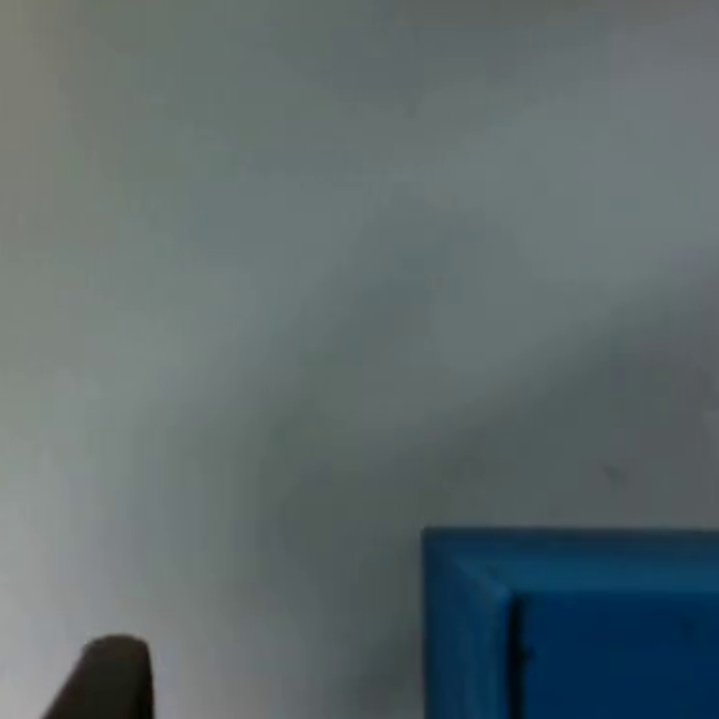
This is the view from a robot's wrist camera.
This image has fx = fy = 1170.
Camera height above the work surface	0.157 m
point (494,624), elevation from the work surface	0.052 m
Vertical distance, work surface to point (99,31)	0.000 m
